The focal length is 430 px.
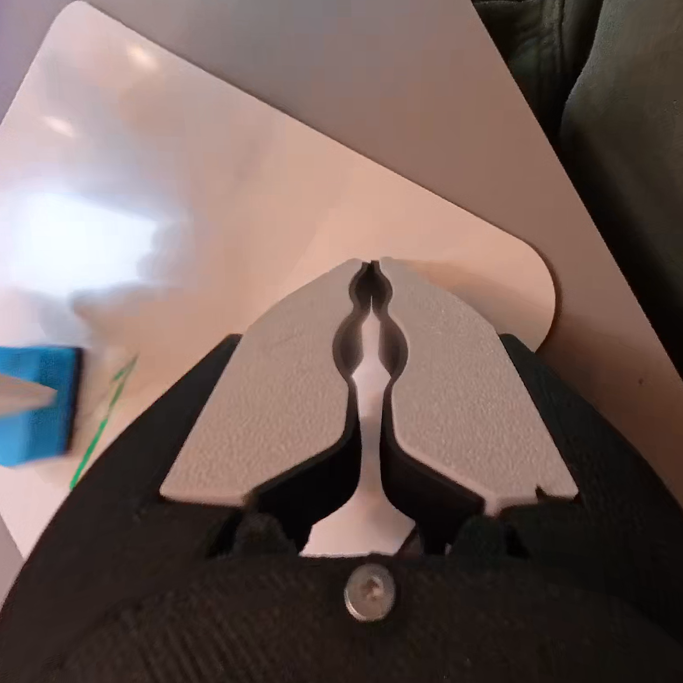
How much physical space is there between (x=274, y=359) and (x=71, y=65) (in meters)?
0.257

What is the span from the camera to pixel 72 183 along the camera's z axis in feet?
0.757

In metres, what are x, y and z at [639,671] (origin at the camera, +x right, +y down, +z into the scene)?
(0.030, 0.033, 0.046)

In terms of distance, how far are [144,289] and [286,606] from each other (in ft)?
0.581

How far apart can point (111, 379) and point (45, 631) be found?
16.5 centimetres

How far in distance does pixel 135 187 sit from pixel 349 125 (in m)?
0.114

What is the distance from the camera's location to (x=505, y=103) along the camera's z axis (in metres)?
0.129

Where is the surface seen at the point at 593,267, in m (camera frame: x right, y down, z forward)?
(0.072, -0.022, 0.117)

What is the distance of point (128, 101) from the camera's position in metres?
0.214

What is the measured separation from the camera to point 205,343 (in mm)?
182

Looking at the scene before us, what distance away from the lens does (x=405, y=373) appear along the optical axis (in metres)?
0.086

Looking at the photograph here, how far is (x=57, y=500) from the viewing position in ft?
0.713

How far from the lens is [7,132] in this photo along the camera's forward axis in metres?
0.264

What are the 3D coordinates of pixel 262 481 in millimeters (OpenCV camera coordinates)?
(-11, 20, 69)

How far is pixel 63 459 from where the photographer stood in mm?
217

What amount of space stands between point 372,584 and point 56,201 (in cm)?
26.0

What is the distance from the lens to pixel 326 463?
72mm
